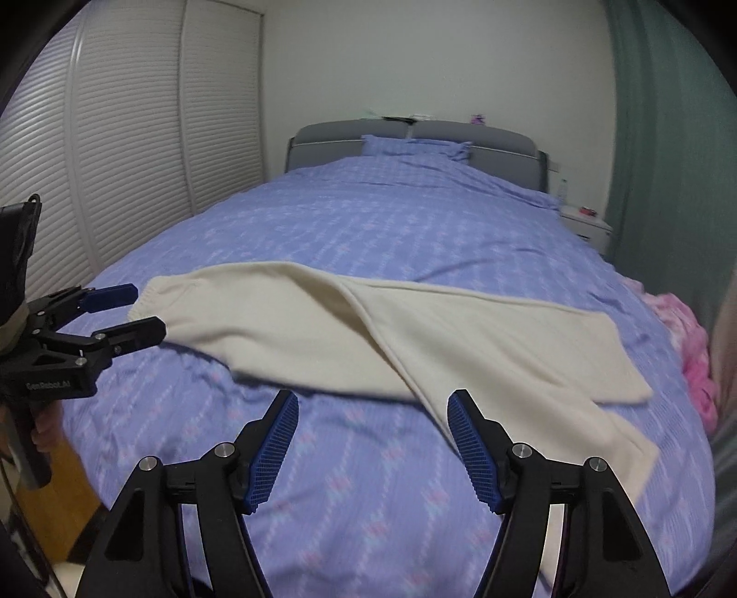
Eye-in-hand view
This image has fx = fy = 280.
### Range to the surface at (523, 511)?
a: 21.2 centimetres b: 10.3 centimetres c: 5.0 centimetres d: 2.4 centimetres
c

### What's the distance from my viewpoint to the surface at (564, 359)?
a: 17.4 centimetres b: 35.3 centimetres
b

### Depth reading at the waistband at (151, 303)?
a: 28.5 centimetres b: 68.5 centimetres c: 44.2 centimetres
c

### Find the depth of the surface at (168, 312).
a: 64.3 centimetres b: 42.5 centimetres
b

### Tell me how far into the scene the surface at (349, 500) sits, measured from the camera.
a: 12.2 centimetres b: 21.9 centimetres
b

